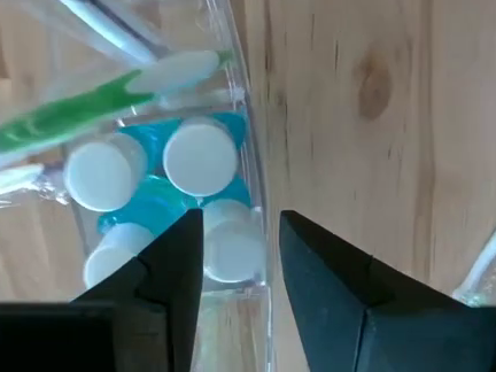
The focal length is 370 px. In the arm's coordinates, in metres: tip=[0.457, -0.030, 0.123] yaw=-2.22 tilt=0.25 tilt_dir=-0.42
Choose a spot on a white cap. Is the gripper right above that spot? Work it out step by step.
White cap: pixel (200, 152)
Where the gripper would land: (240, 225)
Offset right in the picture: about -0.012 m
Offset up in the picture: about 0.024 m
Picture right, in the arm's axes = (cos(yaw), sin(yaw)) = (cos(-2.22), sin(-2.22)) = (-0.605, -0.797)
Picture up, in the arm's axes = (-sin(yaw), cos(yaw)) = (0.797, -0.605)
Move = offset right * picture right + offset up * picture up = -0.012 * (-0.605, -0.797) + 0.024 * (0.797, -0.605) = (0.026, -0.005) m
Target = tip + move = (0.457, -0.030) + (0.026, -0.005) = (0.483, -0.035) m
Length of the move = sqrt(0.026^2 + (-0.005)^2) = 0.026 m
Lined up (within 0.02 m)? 0.026 >= 0.02, so no
